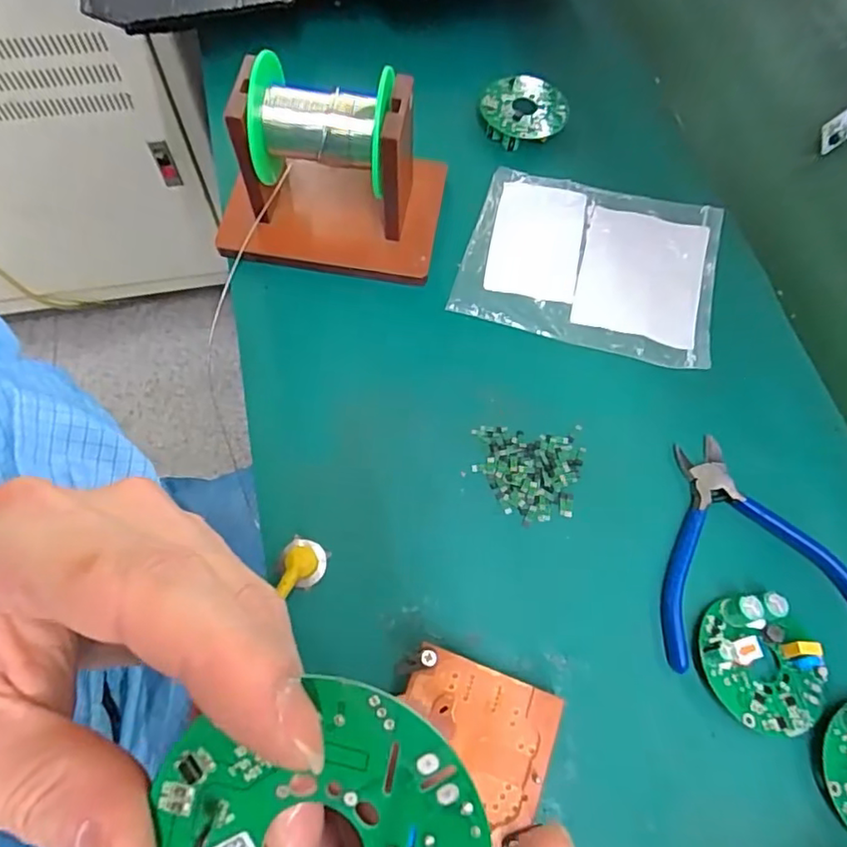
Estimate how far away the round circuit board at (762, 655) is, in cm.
28.8
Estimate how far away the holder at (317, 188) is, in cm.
36.1
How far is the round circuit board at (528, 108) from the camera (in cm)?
43.8
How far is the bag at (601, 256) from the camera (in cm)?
39.4
